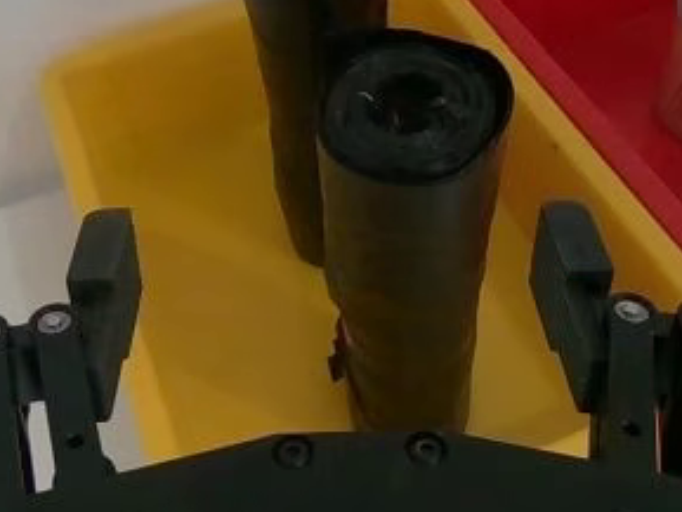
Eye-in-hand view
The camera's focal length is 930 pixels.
1. What is the distance between the camera and the spot at <102, 15>?
a: 18 cm
b: 81 cm
c: 171 cm
d: 38 cm
d
2. Depth-wise, the spot at <407, 494> or the garbage bag @ <409, 222>: which comes first?
a: the garbage bag @ <409, 222>
b: the spot at <407, 494>
b
3. Which one is more in the foreground, the spot at <223, 378> or the spot at <468, 230>?
a: the spot at <223, 378>
b: the spot at <468, 230>
b
4. How far apart are the spot at <175, 355> and the garbage bag @ <409, 222> in real space, point to point?
a: 18 cm
b: 12 cm
a
5. What is the distance between the spot at <499, 50> and the spot at <407, 494>, measured point to point?
a: 51 cm
b: 28 cm
c: 15 cm
b
6. Which object lies further away from the lens, the spot at <178, 499> or the spot at <175, 355>?
a: the spot at <175, 355>
b: the spot at <178, 499>
a
